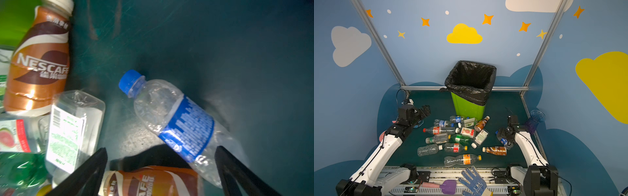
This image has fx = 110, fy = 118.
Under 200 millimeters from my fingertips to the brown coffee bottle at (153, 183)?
Yes.
